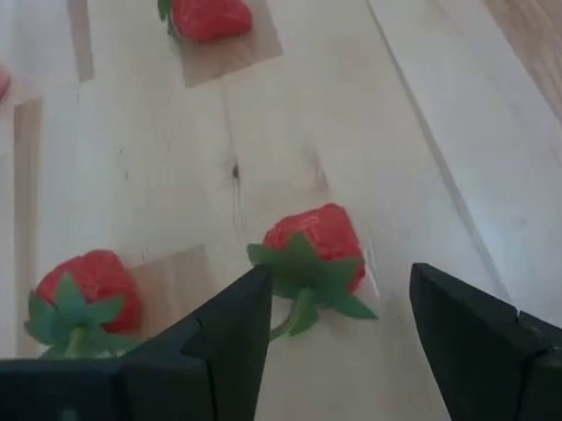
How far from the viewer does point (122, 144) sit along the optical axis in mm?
172

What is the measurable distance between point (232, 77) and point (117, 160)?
0.062 metres

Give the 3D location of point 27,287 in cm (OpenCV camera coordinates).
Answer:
(-10.2, 3.1, 15.9)

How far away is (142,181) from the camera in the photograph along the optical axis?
0.164m

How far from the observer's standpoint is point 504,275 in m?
0.120

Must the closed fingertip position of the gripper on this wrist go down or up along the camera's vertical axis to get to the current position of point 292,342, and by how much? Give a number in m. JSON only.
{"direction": "down", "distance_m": 0.025}

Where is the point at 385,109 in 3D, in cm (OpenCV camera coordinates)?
(4.2, -4.0, 14.9)

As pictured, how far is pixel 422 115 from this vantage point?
0.476 feet

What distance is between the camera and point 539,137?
13.2 cm

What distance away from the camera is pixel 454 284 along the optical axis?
8.6 cm

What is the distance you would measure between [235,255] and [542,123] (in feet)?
0.405

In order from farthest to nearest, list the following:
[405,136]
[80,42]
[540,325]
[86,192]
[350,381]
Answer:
[80,42], [86,192], [405,136], [350,381], [540,325]

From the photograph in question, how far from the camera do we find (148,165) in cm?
16.6

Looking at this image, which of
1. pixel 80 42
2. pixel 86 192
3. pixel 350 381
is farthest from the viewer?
pixel 80 42

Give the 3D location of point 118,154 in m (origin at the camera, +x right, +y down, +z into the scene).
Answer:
(-0.071, -0.024, 0.171)

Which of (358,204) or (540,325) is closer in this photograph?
(540,325)

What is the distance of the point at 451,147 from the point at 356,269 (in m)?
0.063

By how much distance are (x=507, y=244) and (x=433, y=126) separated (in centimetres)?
5.1

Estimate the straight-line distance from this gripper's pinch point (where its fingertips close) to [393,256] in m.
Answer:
0.031

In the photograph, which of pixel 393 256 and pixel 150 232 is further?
pixel 150 232

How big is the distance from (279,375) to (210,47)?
14.6 cm

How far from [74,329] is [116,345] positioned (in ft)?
0.051

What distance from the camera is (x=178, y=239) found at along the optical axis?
0.495 ft

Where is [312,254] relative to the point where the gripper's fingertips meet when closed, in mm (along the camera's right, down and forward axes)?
(-9, -7, 1)

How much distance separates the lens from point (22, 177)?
17.9cm

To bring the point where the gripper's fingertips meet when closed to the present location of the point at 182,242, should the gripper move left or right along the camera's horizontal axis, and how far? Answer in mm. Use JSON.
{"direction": "left", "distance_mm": 56}

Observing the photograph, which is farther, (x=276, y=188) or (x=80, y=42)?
(x=80, y=42)
